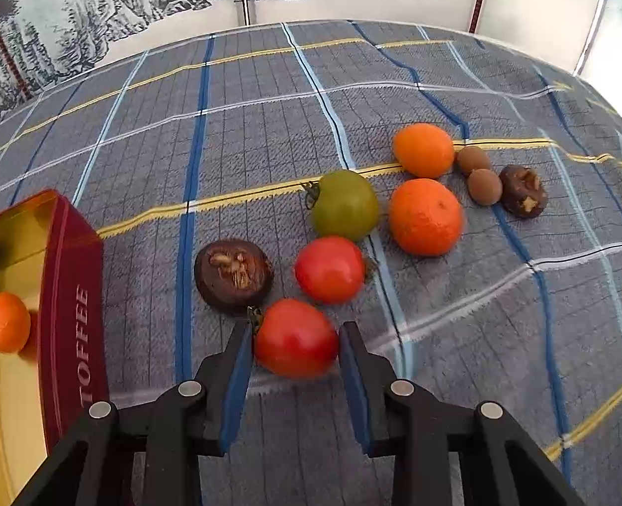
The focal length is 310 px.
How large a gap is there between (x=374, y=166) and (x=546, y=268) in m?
0.135

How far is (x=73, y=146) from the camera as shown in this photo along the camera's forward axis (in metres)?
0.220

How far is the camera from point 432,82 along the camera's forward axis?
0.262 metres

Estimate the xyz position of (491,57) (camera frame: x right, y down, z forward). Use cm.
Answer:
(24.3, -25.6, 29.1)

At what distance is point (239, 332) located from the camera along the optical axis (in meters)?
0.108

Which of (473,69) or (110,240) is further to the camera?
(473,69)

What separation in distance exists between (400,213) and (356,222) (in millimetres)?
24

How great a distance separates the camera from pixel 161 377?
126mm

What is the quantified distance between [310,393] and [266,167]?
0.457 feet

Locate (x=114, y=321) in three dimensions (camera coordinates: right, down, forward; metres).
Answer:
(-0.106, 0.038, 0.138)

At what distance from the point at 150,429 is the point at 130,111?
0.296m

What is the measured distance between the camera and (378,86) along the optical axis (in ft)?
0.821

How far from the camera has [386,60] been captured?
286 mm

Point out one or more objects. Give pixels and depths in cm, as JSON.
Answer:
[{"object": "gold-lined red toffee tin", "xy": [73, 293], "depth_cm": 11.6}, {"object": "grey plaid cloth", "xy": [473, 327], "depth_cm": 13.7}]

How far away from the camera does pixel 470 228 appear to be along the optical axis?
0.171 metres

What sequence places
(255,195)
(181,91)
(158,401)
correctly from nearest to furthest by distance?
(158,401) → (255,195) → (181,91)

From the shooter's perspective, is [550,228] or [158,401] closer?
[158,401]

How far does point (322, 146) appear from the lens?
0.204 m
